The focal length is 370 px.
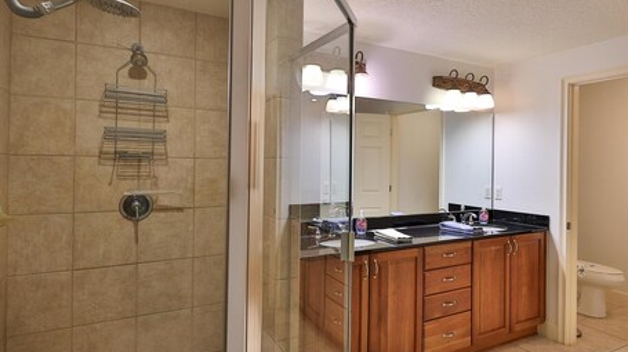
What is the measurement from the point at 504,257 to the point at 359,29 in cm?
200

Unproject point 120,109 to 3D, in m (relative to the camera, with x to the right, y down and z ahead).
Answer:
(-0.94, -0.33, 1.89)

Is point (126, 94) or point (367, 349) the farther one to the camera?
point (367, 349)

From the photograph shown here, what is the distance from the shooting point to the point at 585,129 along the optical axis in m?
3.74

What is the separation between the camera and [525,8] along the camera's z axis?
6.77 ft

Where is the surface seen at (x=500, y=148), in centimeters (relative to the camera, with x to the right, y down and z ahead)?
(171, -25, 324)

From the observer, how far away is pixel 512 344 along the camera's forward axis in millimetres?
2815

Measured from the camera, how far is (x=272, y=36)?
0.98 metres

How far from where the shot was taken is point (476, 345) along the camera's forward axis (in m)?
2.63

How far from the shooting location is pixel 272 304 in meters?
1.17

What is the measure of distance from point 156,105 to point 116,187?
1.47ft

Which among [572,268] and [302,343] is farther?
[572,268]

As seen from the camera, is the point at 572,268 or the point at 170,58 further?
the point at 572,268

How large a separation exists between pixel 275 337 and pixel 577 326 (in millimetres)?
3102

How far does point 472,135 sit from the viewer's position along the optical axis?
3271 mm

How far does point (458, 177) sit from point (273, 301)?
251 cm

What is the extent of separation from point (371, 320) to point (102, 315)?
4.71 ft

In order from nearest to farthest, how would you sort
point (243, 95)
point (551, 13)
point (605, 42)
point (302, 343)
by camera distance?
point (243, 95)
point (302, 343)
point (551, 13)
point (605, 42)

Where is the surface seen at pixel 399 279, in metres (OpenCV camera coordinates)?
(0.55, 0.65, 2.31)

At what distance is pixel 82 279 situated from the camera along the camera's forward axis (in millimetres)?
1921

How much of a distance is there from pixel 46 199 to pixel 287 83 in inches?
51.6

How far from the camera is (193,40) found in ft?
5.93

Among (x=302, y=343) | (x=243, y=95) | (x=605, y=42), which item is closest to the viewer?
(x=243, y=95)
